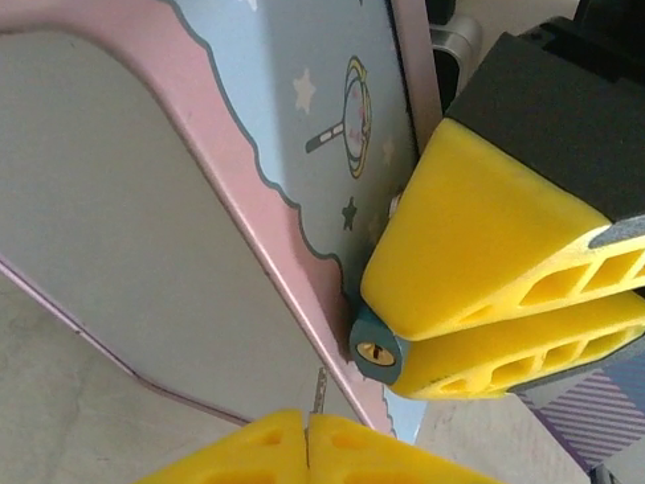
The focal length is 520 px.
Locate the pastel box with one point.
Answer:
[154, 126]

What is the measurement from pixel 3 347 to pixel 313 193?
0.171 m

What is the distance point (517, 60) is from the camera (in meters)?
0.105

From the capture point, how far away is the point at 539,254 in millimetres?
82

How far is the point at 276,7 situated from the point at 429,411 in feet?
1.267

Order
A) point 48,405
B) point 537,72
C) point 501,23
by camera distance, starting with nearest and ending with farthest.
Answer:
point 537,72 → point 501,23 → point 48,405

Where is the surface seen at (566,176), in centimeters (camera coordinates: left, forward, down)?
(-4.0, 8.6, -1.1)

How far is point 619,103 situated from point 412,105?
0.041 meters

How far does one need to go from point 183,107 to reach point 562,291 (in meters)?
0.070

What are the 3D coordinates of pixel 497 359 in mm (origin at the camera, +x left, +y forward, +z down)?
(-36, 107, 24)

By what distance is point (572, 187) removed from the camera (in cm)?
8.4

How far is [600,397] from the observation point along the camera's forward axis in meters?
0.619

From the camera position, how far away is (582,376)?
624 millimetres

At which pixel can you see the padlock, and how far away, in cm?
(376, 352), 10.8 cm

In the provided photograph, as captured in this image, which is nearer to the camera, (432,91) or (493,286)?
(493,286)

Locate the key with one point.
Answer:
(318, 390)

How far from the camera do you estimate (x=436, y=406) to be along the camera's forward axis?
42.4cm

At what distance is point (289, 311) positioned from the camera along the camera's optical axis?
9.7 centimetres

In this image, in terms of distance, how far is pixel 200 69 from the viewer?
65 millimetres

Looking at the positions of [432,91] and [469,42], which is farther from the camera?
[469,42]
